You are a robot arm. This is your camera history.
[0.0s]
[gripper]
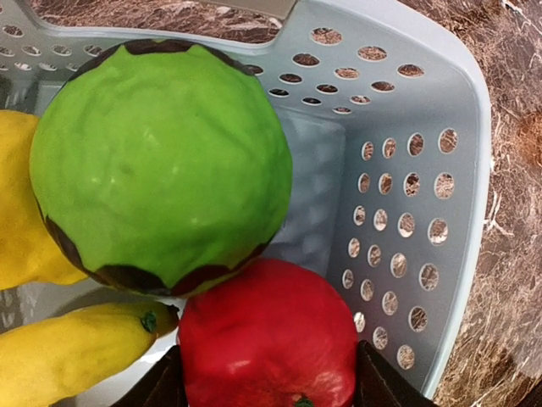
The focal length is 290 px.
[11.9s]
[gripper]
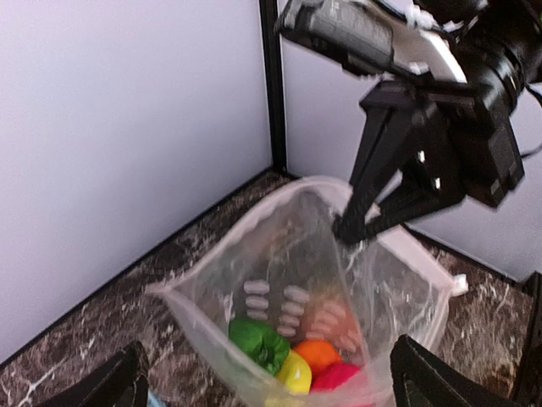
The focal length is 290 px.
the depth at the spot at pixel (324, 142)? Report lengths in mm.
Roughly 694 mm
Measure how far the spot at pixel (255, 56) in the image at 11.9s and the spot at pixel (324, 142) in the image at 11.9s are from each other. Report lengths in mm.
Roughly 268 mm
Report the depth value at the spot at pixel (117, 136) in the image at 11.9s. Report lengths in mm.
Roughly 458 mm
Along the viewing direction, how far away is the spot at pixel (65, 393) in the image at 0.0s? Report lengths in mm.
Roughly 66 mm
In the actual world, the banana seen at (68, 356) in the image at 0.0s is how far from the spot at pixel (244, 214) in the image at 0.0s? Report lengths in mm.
Roughly 75 mm
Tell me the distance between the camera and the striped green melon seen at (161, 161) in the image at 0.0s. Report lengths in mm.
Roughly 54 mm
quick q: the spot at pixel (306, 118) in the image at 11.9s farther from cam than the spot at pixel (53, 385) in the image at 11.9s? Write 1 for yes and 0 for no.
1
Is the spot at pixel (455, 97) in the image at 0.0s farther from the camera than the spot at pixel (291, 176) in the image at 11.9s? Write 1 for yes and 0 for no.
0
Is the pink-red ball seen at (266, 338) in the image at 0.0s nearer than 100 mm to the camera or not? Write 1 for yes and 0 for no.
1
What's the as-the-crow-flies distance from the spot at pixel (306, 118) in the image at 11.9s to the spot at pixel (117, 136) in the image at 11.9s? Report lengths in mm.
Roughly 440 mm
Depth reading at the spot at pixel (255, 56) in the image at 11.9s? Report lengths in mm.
Roughly 619 mm
